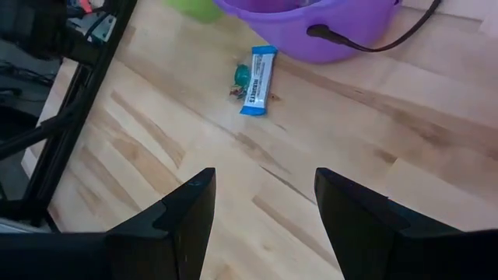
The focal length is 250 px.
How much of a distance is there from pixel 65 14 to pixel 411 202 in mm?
583

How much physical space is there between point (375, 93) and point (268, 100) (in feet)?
0.407

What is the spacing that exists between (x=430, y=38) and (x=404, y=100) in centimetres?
6.5

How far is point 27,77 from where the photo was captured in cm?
132.5

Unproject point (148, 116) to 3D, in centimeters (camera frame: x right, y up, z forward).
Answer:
(-17.0, 3.8, 43.5)

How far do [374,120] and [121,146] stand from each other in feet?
1.369

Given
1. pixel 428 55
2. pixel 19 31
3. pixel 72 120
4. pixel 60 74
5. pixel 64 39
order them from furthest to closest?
pixel 60 74, pixel 72 120, pixel 64 39, pixel 19 31, pixel 428 55

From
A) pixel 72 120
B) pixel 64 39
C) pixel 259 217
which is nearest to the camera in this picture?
pixel 259 217

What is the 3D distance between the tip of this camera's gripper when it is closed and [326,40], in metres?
0.160

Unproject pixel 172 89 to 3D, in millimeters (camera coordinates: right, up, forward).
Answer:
(-124, 80, 414)

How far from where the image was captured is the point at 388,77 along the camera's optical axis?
0.260 meters

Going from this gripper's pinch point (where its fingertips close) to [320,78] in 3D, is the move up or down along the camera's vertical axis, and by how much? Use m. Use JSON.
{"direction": "up", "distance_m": 0.088}

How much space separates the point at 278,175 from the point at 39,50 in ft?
1.447

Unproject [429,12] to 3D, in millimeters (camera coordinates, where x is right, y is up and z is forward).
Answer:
(179, 124, 246)

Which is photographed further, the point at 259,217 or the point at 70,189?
the point at 70,189

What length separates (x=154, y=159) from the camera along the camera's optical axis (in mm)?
415

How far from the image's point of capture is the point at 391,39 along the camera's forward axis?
0.262 m

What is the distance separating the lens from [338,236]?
8.7 cm

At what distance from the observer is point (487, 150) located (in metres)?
0.216

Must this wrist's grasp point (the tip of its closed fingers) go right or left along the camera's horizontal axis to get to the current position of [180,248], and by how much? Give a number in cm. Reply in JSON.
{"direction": "left", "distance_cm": 2.7}

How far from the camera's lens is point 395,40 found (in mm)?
261

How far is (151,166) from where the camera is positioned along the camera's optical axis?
16.44 inches

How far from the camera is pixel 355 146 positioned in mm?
269

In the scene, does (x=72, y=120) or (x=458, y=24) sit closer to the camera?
(x=458, y=24)

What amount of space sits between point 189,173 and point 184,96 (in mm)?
122

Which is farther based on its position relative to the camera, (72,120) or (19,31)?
(72,120)

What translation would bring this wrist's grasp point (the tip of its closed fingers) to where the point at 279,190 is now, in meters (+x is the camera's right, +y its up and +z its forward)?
(0.028, -0.044, 0.195)
